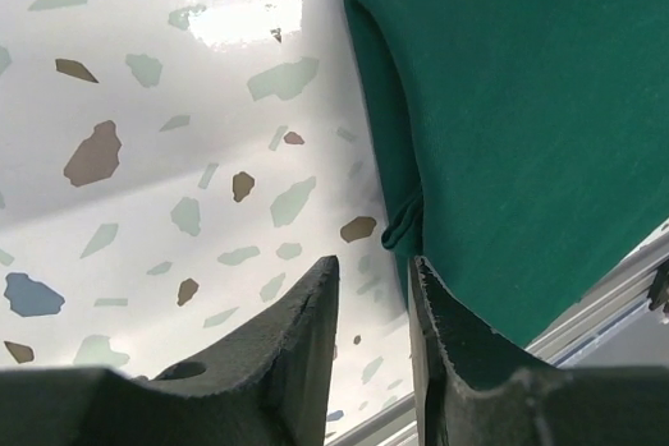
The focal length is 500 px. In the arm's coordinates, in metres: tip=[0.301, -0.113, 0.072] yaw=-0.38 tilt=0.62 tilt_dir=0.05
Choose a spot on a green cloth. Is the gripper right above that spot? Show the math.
Green cloth: pixel (566, 78)
Going straight down, the gripper lands at: (291, 165)
Error right in the image ≈ 0.102 m
Error up in the image ≈ 0.027 m
Image right, in the arm's axes = (cos(yaw), sin(yaw)) = (cos(-0.38), sin(-0.38)) = (0.929, -0.371)
Image up, in the arm's axes = (-sin(yaw), cos(yaw)) = (0.371, 0.929)
Move = error right · image right + error up · image up = 0.102 · (0.929, -0.371) + 0.027 · (0.371, 0.929) = (0.105, -0.013) m
Goal = tip + move = (0.301, -0.113) + (0.105, -0.013) = (0.406, -0.126) m
Length of the move = √(0.105² + (-0.013)²) = 0.106 m
Lined up (within 0.02 m)? 0.106 ≥ 0.02, so no
